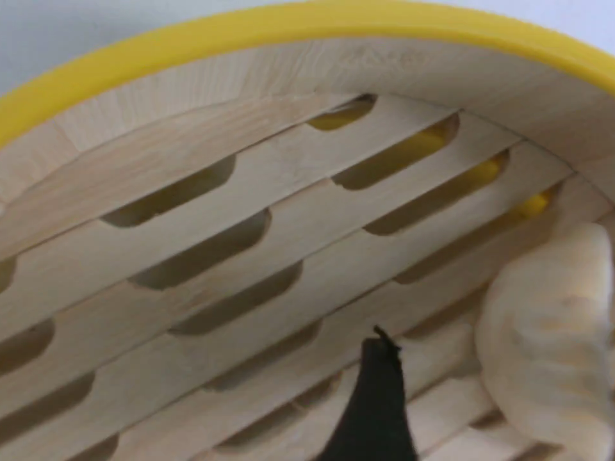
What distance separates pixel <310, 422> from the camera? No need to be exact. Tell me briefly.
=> The depth is 0.13 metres.
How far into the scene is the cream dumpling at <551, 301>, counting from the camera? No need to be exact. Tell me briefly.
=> Close to 0.12 metres.
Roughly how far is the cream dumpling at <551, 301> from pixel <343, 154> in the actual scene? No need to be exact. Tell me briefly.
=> ~0.06 metres
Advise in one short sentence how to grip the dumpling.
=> Hold it gently from both sides so that its soft wrapper doesn't tear or get squashed.
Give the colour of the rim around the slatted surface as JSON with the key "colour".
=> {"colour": "yellow"}
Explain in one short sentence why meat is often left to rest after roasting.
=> Resting lets the juices settle back through the meat so that fewer run out when it's carved.
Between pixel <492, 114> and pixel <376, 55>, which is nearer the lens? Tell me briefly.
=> Pixel <376, 55> is closest.
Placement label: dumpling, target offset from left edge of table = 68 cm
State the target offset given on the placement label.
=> 68 cm
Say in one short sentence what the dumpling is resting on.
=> The dumpling is resting on pale slats with gaps between them.
